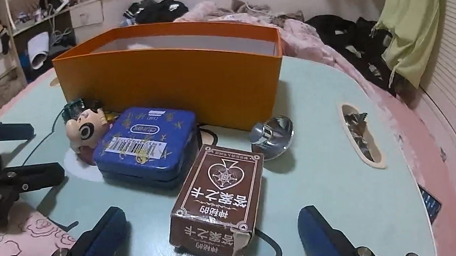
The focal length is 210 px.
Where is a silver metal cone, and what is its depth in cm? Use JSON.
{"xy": [272, 133], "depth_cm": 13.7}
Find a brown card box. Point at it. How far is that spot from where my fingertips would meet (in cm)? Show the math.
Where the fingertips would meet: pixel (212, 207), depth ≈ 12.9 cm
Brown card box: pixel (222, 197), depth ≈ 10.2 cm
Forward = object depth − fingertip depth = 10.2 − 12.9 = -2.7 cm
Right of the fingertips ≈ 0.5 cm
Down from the fingertips ≈ -1.3 cm
Straight-line distance = √(forward² + right² + down²) = √((-2.7)² + 0.5² + (-1.3)²) = 3.0 cm
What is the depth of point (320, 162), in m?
0.146
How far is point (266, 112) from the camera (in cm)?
15.6
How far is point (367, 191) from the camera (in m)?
0.123
